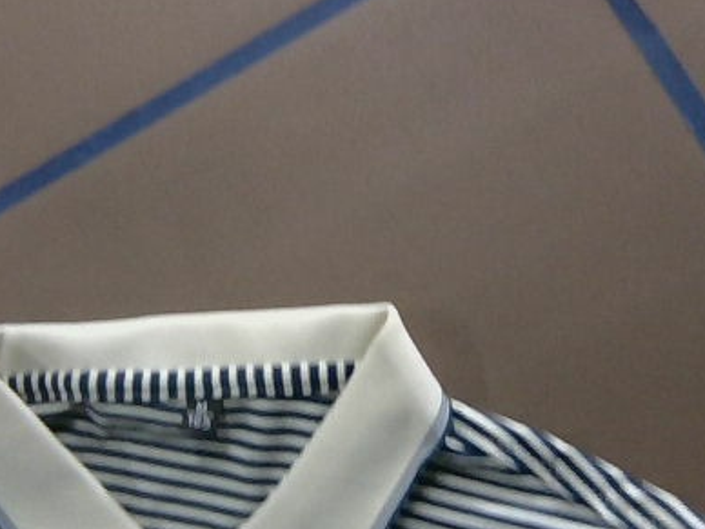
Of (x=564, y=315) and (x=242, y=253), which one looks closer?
(x=564, y=315)

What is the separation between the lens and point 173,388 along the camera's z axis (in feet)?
1.020

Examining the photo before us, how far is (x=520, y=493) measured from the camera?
297 millimetres

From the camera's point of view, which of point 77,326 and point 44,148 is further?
point 44,148

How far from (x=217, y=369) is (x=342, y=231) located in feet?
0.230

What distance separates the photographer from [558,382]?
0.302 m

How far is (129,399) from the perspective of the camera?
31.1cm

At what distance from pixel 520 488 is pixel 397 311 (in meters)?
0.076

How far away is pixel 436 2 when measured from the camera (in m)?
0.330

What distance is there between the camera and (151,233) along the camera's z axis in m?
0.334

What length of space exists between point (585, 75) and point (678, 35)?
3.7 centimetres

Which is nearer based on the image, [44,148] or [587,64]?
[587,64]

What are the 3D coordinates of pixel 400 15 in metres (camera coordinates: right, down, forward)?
(0.019, -0.099, 0.331)

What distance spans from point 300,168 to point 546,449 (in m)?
0.139

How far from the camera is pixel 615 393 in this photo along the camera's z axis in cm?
29.8

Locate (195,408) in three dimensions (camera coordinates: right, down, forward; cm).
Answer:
(-5.8, 5.3, 30.9)

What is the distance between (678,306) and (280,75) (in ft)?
0.571

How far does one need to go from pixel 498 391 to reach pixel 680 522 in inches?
2.89

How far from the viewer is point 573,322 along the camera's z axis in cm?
30.4

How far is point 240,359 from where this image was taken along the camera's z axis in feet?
1.012

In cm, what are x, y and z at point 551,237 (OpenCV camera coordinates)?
(7.3, -1.0, 30.9)
